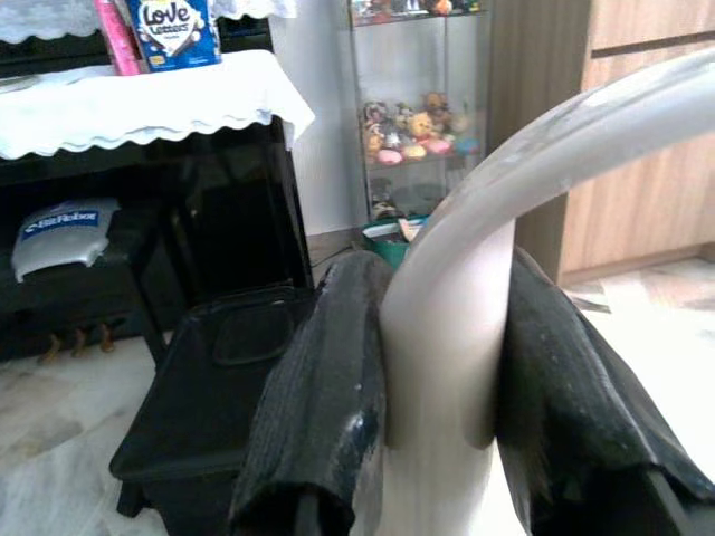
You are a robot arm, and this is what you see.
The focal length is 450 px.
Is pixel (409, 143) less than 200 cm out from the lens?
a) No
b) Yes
b
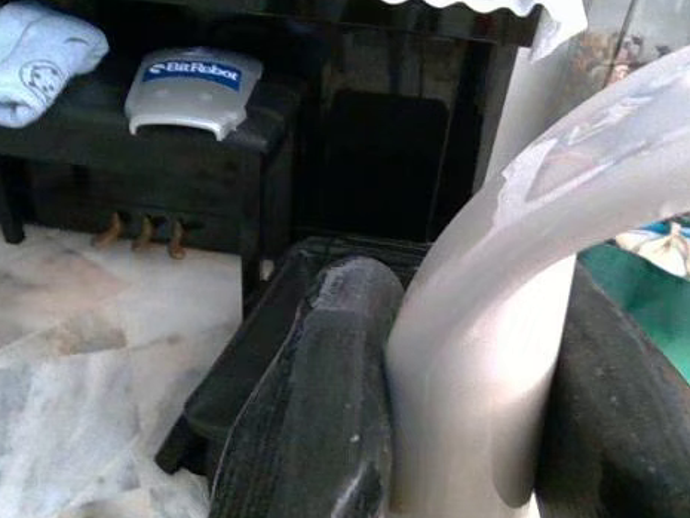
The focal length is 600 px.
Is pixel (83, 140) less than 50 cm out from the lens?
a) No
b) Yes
a
